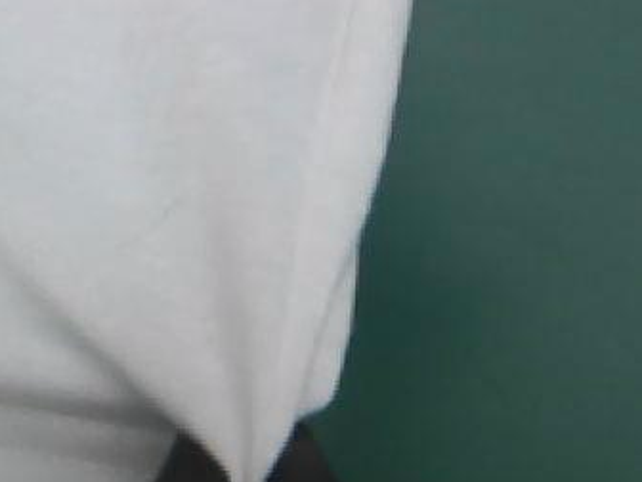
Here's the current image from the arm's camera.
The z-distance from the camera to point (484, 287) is 249mm.
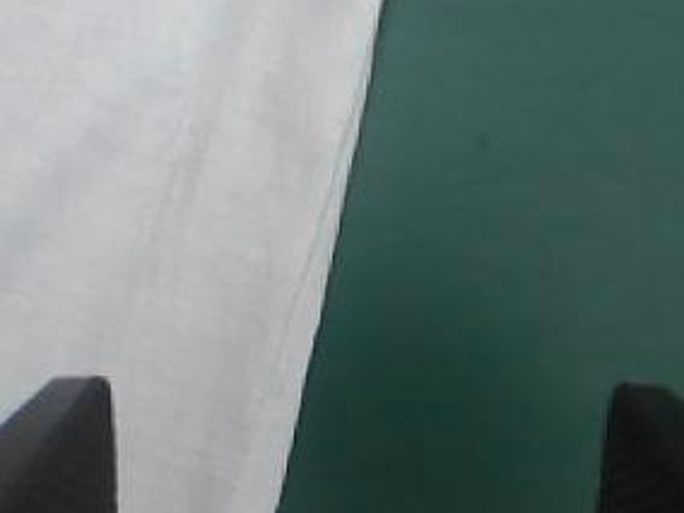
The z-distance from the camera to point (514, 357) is 243mm.
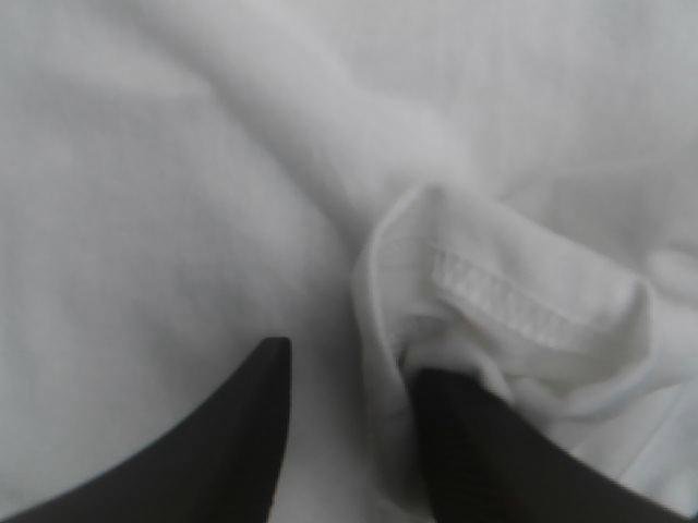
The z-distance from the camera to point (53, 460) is 143mm.
